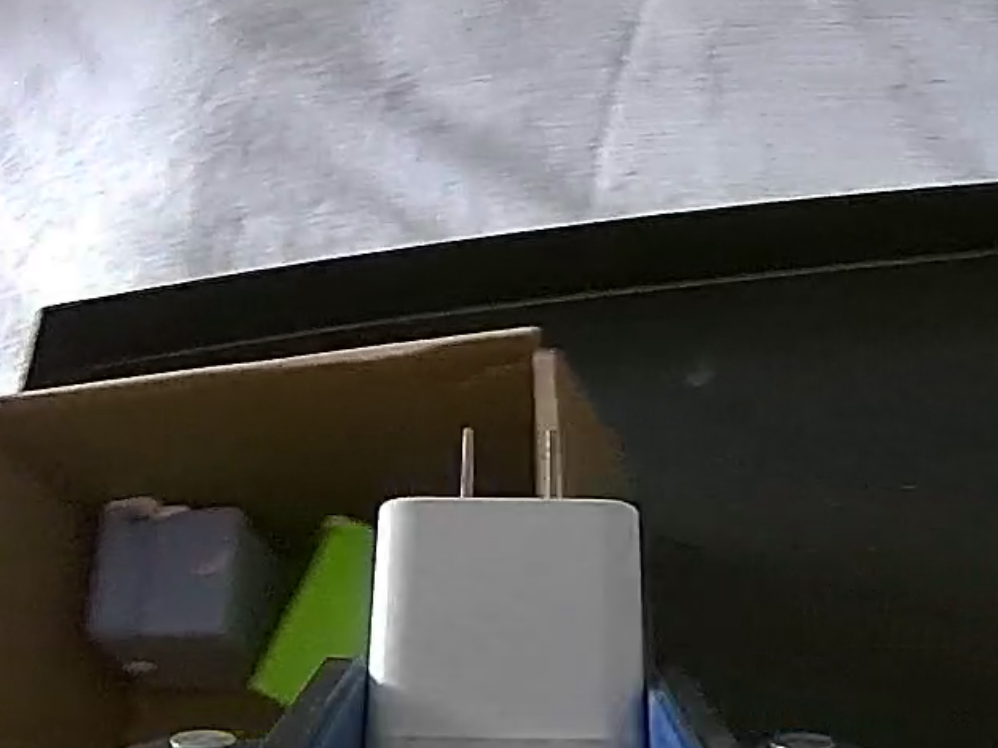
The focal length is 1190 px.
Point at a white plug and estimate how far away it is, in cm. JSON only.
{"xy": [506, 653], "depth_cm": 12.5}
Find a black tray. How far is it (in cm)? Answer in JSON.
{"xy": [952, 374], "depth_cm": 33.0}
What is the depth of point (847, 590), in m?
0.31
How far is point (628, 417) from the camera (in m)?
0.35
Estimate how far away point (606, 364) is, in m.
0.36
